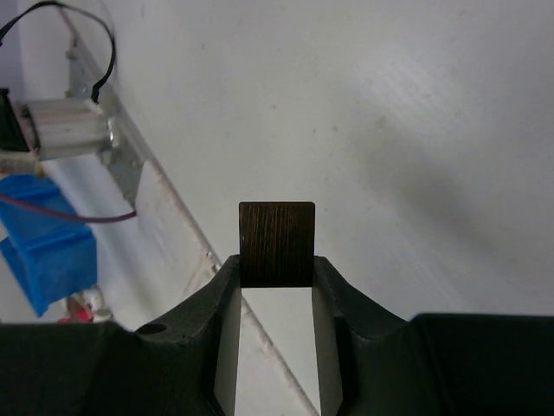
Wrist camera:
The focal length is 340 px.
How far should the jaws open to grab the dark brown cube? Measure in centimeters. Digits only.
3
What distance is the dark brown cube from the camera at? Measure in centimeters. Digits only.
13
